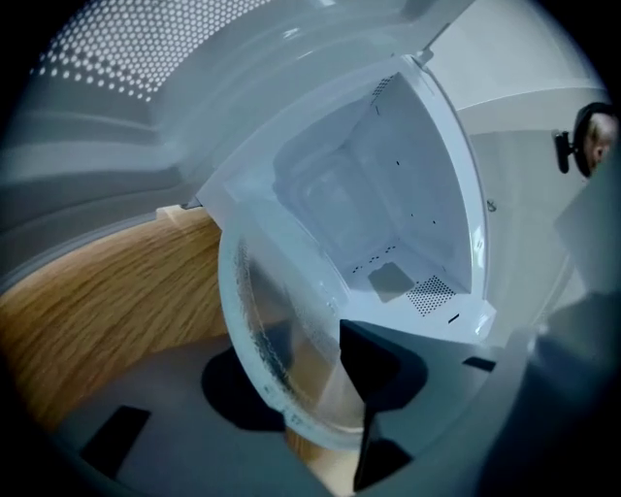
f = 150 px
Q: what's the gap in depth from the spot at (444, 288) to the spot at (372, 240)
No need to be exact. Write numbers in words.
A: Eighteen centimetres
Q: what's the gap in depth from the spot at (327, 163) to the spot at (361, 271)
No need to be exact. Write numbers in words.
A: Six centimetres
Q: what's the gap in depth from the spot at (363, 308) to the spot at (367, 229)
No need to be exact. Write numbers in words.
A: Nine centimetres
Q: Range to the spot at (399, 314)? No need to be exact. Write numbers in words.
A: Twenty centimetres
